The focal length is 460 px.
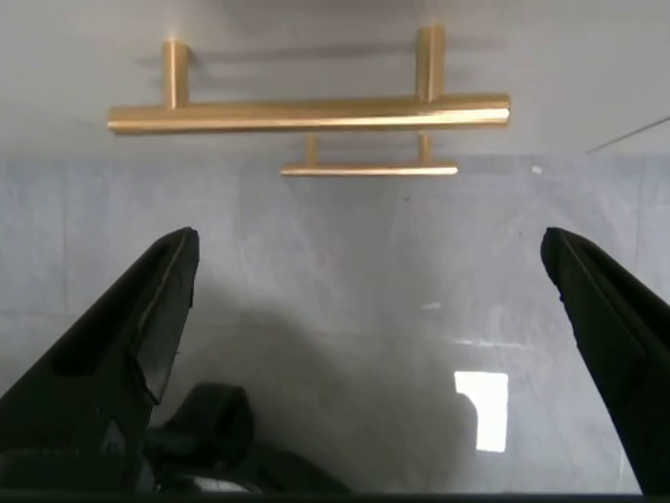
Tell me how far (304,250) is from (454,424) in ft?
0.98

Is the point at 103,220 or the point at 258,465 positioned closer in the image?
the point at 258,465

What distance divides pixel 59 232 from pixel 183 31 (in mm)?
622

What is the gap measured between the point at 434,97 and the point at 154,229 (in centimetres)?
56.8

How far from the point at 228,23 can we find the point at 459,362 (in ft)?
1.70

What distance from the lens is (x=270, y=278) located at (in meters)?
0.61

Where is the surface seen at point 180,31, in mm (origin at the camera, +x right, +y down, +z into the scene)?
(-56, -80, 165)

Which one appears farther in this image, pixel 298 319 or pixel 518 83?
pixel 298 319

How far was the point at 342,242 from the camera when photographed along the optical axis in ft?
1.94

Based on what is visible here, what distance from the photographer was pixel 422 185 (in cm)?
55.5

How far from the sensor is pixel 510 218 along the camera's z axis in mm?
549

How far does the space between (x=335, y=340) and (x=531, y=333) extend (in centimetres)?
24.9

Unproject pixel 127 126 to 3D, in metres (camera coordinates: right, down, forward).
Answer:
(-0.083, -0.050, 0.181)

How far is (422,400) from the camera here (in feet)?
1.97

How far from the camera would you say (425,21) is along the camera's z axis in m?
0.15

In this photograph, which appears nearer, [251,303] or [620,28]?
[620,28]

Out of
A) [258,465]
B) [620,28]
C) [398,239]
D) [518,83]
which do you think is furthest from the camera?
[398,239]

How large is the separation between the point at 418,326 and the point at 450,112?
46.7 cm

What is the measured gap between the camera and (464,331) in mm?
578

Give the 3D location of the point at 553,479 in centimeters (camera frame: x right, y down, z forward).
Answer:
(27.2, 28.5, 56.1)

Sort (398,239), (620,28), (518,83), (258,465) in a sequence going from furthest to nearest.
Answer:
(398,239) > (258,465) > (518,83) > (620,28)

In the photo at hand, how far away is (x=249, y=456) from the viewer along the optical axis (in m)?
0.46

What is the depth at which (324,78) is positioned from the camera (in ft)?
0.69
